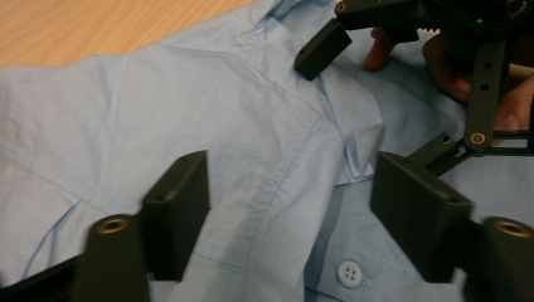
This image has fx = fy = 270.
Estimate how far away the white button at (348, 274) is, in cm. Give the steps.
Real span ≈ 1.1 cm
Edges: (338, 274), (362, 274)
Span in pixels = 362 - 338 = 24 px
Depth = focal length * real span / span in pixels = 270 * 1.1 / 24 = 12.4 cm
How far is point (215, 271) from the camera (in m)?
0.122
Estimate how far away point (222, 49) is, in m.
0.221
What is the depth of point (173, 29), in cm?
23.4
